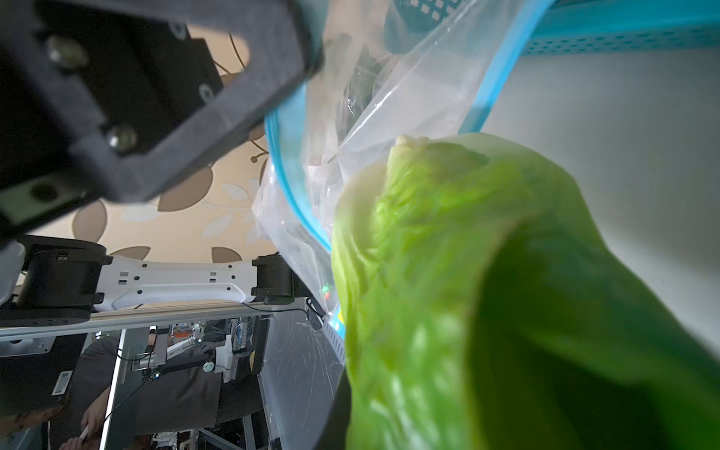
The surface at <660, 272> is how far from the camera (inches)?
~6.5 inches
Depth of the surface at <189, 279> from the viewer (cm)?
~39.8 centimetres
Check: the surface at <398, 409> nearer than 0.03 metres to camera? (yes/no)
no
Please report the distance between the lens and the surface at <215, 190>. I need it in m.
~0.695 metres
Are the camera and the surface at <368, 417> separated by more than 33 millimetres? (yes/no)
yes
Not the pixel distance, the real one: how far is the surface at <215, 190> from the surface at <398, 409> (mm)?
~775 millimetres
